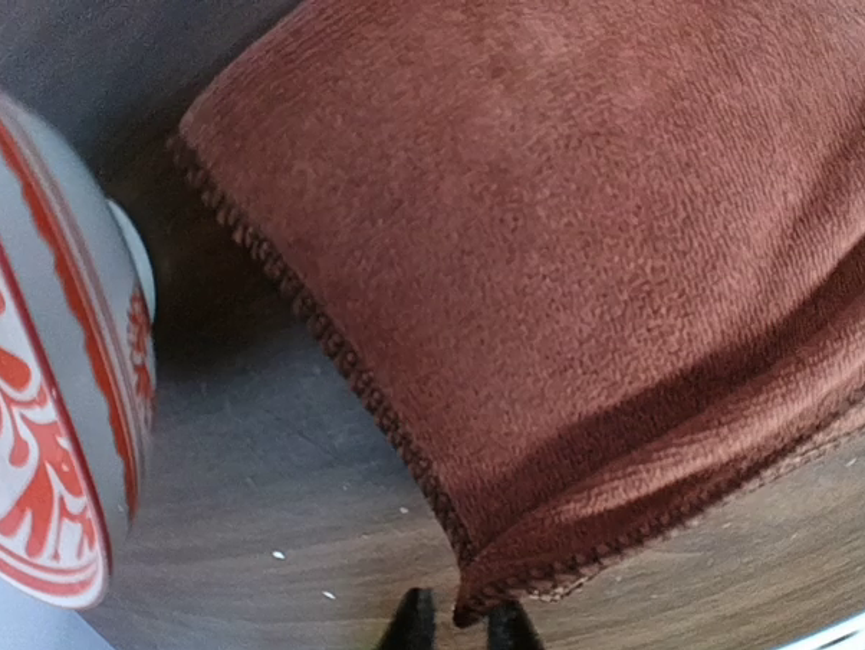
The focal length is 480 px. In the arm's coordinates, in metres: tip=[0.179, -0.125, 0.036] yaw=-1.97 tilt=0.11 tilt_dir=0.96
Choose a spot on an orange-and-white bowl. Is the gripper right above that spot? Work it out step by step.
Orange-and-white bowl: at (66, 302)
Where the gripper would land: (467, 550)
Gap right in the image: about -0.049 m
Gap up in the image: about 0.073 m
Image right, in the arm's axes = (cos(yaw), sin(yaw)) = (cos(-1.97), sin(-1.97)) = (-0.389, -0.921)
Image up, in the arm's axes = (-sin(yaw), cos(yaw)) = (0.921, -0.389)
Move = gap right * image right + gap up * image up = -0.049 * (-0.389, -0.921) + 0.073 * (0.921, -0.389) = (0.086, 0.017) m
Target = tip + move = (0.179, -0.125) + (0.086, 0.017) = (0.265, -0.108) m
Length of the move = sqrt(0.086^2 + 0.017^2) = 0.088 m
Lined up (within 0.02 m)? 0.088 >= 0.02, so no
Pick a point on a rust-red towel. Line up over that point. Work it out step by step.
Rust-red towel: at (588, 236)
Where the gripper would land: (467, 550)
Gap right in the image: about 0.020 m
Gap up in the image: about 0.073 m
Image right, in the arm's axes = (cos(yaw), sin(yaw)) = (cos(-1.97), sin(-1.97)) = (-0.389, -0.921)
Image up, in the arm's axes = (-sin(yaw), cos(yaw)) = (0.921, -0.389)
Move = gap right * image right + gap up * image up = 0.020 * (-0.389, -0.921) + 0.073 * (0.921, -0.389) = (0.059, -0.047) m
Target = tip + move = (0.179, -0.125) + (0.059, -0.047) = (0.238, -0.172) m
Length of the move = sqrt(0.059^2 + (-0.047)^2) = 0.075 m
Lined up already (within 0.02 m)? 0.075 >= 0.02, so no
